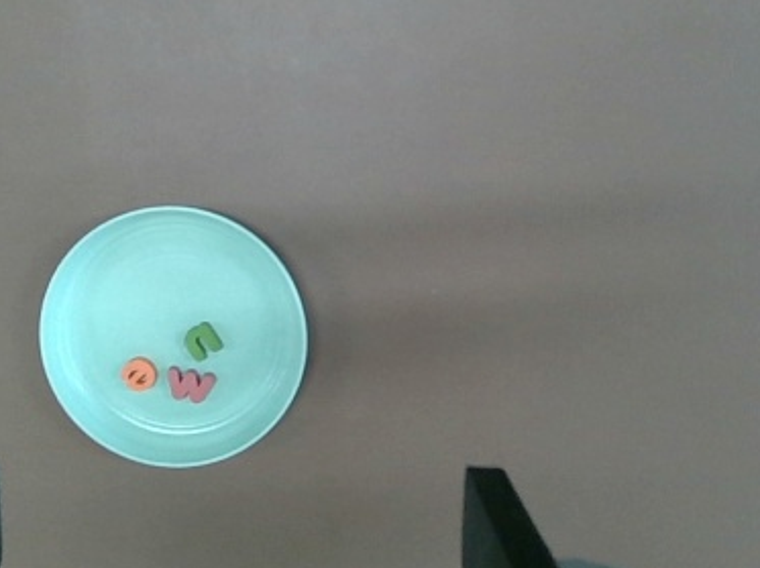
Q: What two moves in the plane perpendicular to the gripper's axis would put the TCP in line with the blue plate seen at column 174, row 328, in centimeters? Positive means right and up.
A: -7, -9
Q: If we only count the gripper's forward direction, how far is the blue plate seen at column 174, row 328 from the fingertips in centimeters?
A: 43
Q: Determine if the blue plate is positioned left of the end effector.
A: yep
